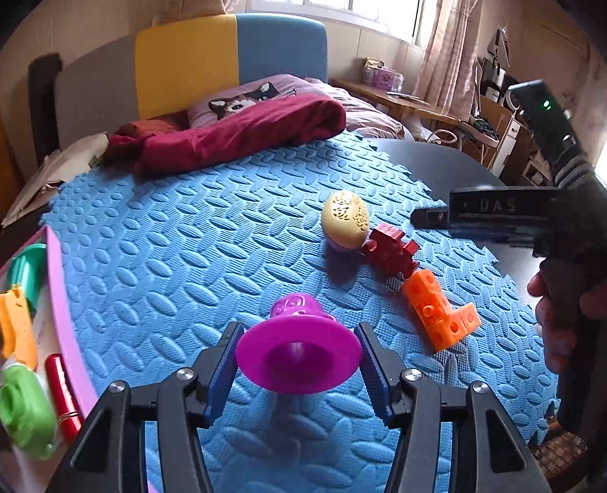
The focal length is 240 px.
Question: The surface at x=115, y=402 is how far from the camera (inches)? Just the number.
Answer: 1.9

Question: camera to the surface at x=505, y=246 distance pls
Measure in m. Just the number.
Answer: 0.251

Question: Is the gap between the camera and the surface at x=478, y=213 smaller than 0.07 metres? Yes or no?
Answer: No.

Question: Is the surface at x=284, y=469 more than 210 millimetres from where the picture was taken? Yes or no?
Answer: No.

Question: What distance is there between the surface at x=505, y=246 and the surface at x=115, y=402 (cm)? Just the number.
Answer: 40.2

